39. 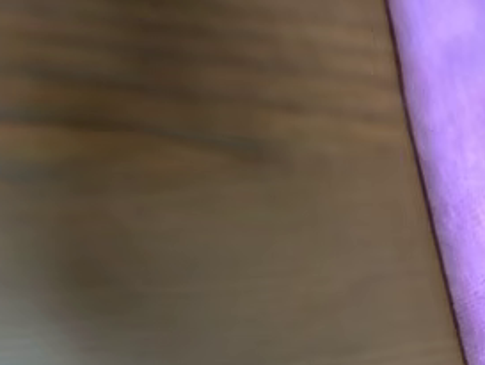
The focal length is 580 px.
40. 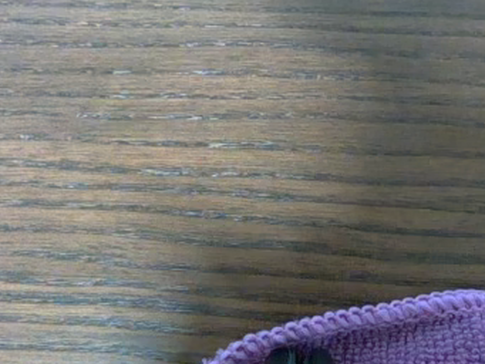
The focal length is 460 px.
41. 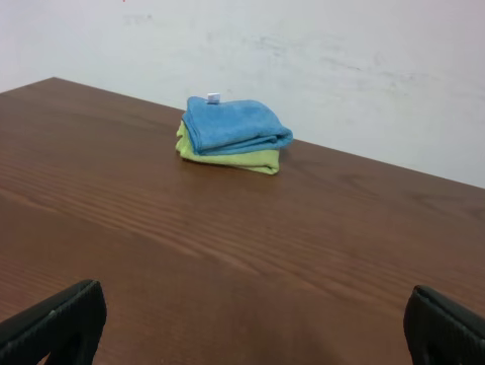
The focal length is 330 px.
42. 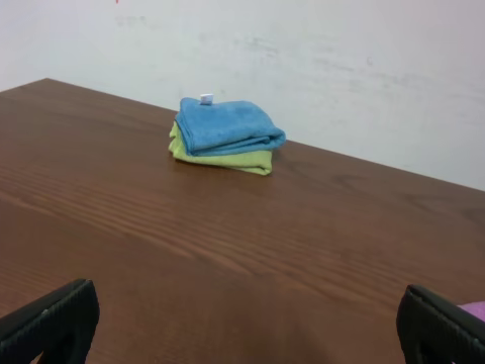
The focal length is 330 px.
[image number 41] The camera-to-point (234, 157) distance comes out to 0.487 m.
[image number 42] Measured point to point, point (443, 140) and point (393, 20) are 0.232 m apart.
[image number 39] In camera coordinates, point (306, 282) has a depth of 0.218 m.
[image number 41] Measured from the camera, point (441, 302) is 0.078 m away.
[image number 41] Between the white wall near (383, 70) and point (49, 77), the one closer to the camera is the white wall near (383, 70).
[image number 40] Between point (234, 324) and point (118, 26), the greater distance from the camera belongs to point (118, 26).
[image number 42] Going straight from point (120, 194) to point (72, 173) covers 0.077 m.
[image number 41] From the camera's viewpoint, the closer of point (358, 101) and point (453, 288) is point (453, 288).
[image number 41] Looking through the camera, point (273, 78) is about 0.619 m away.
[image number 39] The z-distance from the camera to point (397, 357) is 0.225 m.
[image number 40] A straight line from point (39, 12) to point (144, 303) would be 0.082 m long.
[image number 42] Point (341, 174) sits 0.546 m from the camera.
